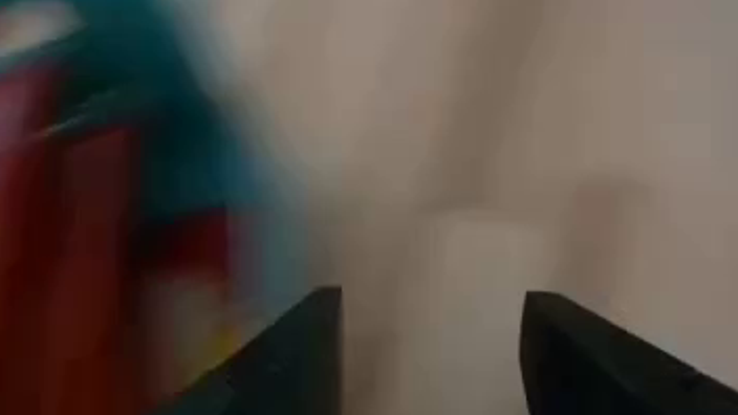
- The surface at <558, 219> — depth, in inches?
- 9.4 in
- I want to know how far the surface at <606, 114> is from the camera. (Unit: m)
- 0.244 m
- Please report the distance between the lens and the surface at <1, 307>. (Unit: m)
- 0.162 m
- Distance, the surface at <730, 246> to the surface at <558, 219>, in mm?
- 56 mm
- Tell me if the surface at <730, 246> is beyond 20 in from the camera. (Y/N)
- N
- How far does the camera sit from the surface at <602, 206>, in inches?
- 9.3 in
